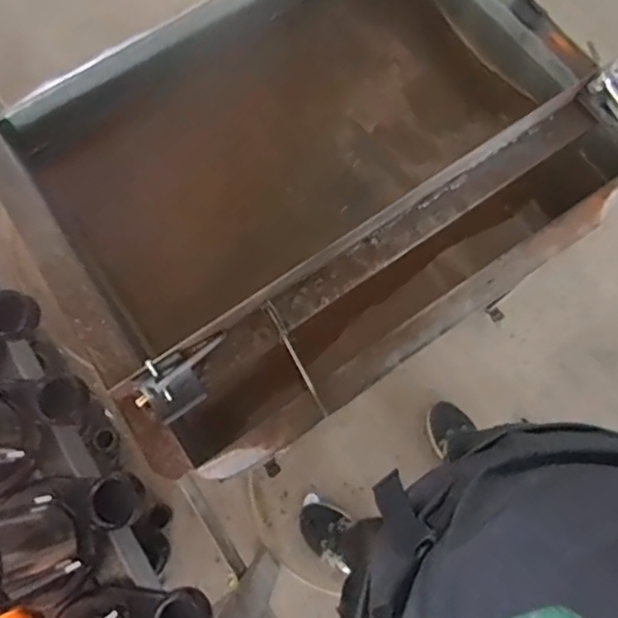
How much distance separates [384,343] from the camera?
0.69 metres

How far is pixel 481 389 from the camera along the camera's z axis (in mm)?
1475

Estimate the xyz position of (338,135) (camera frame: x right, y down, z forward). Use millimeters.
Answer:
(51, -295, 948)

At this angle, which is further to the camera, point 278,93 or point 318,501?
point 318,501

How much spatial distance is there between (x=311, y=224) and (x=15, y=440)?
54.2cm

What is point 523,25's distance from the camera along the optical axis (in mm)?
787

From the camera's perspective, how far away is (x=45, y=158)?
81.5 centimetres

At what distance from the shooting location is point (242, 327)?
681 mm

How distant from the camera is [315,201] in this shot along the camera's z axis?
0.95 m

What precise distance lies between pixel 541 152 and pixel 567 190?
156 millimetres

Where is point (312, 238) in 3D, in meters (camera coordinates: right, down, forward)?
(0.006, -0.122, 0.954)

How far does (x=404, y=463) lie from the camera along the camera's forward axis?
4.547 feet

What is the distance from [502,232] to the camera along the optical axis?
907mm

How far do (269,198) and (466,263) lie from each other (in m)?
0.34

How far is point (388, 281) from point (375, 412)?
23.16 inches

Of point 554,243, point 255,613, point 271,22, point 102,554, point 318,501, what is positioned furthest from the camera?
point 318,501

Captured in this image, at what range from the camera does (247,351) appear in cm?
68.2

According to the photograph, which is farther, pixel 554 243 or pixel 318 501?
pixel 318 501

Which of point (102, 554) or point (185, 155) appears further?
point (185, 155)

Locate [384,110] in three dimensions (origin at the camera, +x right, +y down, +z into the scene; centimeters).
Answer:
(13.4, -35.4, 99.4)

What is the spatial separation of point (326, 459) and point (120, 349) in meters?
0.82

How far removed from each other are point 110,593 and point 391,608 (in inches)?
12.40

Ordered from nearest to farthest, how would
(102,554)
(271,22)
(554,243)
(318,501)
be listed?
(102,554)
(554,243)
(271,22)
(318,501)
